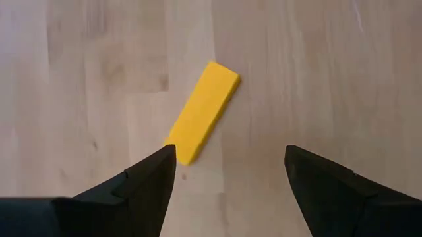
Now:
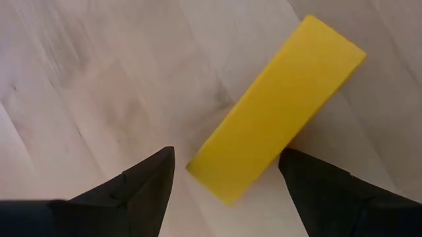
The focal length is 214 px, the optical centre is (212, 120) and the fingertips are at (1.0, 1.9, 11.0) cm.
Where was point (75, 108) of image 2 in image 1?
[88, 53]
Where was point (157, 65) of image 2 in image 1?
[141, 53]
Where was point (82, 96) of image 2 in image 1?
[94, 49]
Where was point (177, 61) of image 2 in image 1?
[152, 55]
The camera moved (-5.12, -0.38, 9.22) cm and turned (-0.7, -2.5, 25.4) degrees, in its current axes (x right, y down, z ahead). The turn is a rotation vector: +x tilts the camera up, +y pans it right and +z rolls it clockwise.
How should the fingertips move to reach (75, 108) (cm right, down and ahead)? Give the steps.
In image 1: (88, 53)
Lens distortion: small
Without the rotation = (88, 53) rotated by (0.7, 2.5, -25.4) degrees = (83, 108)
Parallax in x = 83 − 75 = 8 px, too small to triangulate
Estimated depth ≈ 12.7 cm
Right of the camera = (x − centre x) × depth / focal length = (75 − 212) × 12.7 / 214 = -8.1 cm
Down from the camera = (y − centre y) × depth / focal length = (108 − 120) × 12.7 / 214 = -0.7 cm
From the fingertips = (right, down, depth) − fingertips = (-8.1, -0.7, 12.7) − (1.0, 1.9, 11.0) = (-9.1, -2.6, 1.7) cm
Between the fingers? no
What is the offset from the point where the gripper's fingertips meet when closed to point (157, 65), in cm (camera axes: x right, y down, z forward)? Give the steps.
In image 1: (141, 53)
Lens distortion: small
Without the rotation = (141, 53) rotated by (0.7, 2.5, -25.4) degrees = (129, 86)
Parallax in x = 129 − 157 = -28 px
Pixels from centre = 129 − 212 = -83 px
Depth = (focal length × move right − pixels from centre × move ahead) / parallax = (214 × (-5.12) − (-83) × 9.22) / (-28) = (-1095.68 − (-765.26)) / (-28) = -330.42 / (-28) = 11.8 cm
Right of the camera = (x − centre x) × depth / focal length = (157 − 212) × 11.8 / 214 = -3.0 cm
Down from the camera = (y − centre y) × depth / focal length = (65 − 120) × 11.8 / 214 = -3.0 cm
From the fingertips = (right, down, depth) − fingertips = (-3.0, -3.0, 11.8) − (1.0, 1.9, 11.0) = (-4.0, -4.9, 0.8) cm
Between the fingers? no
